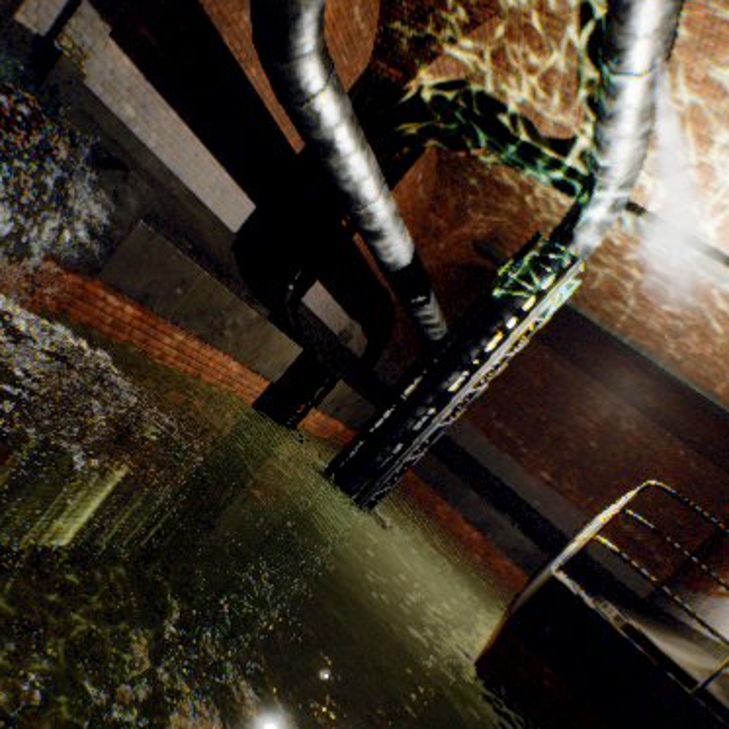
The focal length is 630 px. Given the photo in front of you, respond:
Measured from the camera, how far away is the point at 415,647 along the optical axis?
617 inches

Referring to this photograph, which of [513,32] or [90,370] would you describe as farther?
[513,32]

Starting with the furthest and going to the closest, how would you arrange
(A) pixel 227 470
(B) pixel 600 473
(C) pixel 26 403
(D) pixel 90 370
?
(B) pixel 600 473
(A) pixel 227 470
(D) pixel 90 370
(C) pixel 26 403

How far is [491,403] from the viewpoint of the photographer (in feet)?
62.9

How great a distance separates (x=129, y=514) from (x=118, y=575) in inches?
40.7

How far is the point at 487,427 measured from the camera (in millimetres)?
19005

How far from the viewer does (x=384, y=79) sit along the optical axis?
10521 millimetres

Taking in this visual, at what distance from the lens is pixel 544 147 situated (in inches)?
392

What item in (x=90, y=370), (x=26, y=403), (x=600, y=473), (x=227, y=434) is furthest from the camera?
(x=600, y=473)

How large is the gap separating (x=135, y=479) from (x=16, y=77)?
16.7 feet

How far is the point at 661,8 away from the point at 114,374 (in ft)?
20.2

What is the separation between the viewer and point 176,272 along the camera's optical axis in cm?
656

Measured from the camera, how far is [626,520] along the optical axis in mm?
17416

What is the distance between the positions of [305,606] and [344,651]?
57.0 inches

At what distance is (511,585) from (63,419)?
12.3 m

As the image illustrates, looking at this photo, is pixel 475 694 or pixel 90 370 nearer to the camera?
pixel 475 694

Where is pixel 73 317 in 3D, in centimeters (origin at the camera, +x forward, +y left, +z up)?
(589, 287, 45)

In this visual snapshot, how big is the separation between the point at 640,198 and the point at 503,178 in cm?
355

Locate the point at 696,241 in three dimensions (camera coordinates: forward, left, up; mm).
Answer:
(9130, -4236, 1521)

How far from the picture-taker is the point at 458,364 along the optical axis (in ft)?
30.5

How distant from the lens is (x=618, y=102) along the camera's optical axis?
285 inches

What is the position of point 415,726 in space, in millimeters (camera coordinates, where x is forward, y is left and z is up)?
(6152, -515, -3708)

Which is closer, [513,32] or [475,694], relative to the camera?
[475,694]
